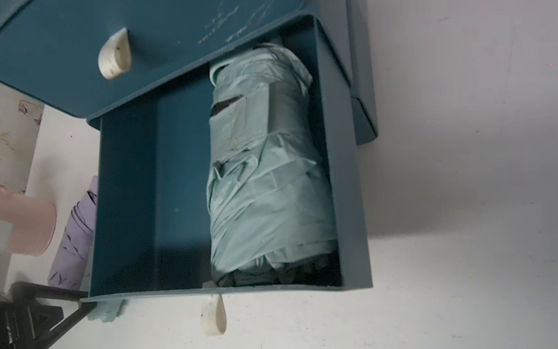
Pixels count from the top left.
I'd like the distance from the camera to the surface at (438, 201). 25.1 cm.
Can you tell how far the surface at (347, 155) is from the camera? 17.9 cm.
Between the surface at (145, 342) and the surface at (438, 201), how far is it? 31.9 cm.
